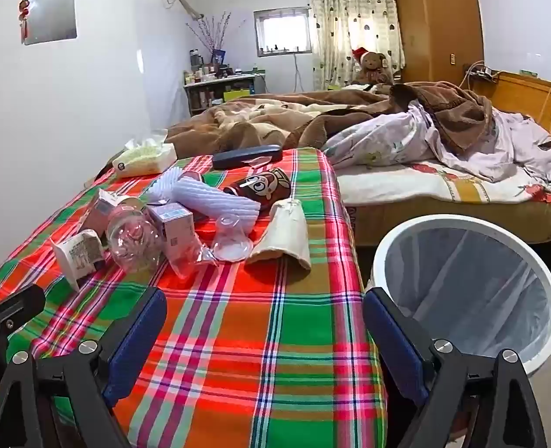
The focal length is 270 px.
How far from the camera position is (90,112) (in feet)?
3.93

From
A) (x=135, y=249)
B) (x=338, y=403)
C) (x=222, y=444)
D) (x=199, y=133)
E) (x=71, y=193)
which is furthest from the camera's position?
(x=71, y=193)

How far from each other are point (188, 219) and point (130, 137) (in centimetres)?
171.1

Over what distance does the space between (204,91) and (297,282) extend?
2.60 m

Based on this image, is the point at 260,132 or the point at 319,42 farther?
the point at 319,42

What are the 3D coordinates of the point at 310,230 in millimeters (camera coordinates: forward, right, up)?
(327, 42, -9)

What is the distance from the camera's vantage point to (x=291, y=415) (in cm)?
14.6

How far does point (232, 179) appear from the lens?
1.595 feet

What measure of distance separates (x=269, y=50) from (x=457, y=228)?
2.79 meters

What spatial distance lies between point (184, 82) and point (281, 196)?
2.46m

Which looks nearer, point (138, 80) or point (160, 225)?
point (160, 225)

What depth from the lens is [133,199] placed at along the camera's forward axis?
40.2cm

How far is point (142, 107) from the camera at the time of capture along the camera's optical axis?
66.34 inches

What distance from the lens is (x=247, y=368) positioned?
18.0 cm

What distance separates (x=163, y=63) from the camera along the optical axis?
185.9 centimetres

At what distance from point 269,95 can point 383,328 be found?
6.273ft

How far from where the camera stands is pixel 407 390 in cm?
6.4

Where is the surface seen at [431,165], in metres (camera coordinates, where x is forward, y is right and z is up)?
(0.770, 0.519, 0.190)

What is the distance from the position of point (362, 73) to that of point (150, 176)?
250.0cm

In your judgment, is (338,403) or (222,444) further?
(338,403)

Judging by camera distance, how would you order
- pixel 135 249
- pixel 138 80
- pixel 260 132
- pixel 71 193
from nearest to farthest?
pixel 135 249, pixel 260 132, pixel 71 193, pixel 138 80

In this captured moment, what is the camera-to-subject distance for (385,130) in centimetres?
72.4

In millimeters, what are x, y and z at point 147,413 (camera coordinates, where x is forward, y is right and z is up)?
(142, -90, -138)
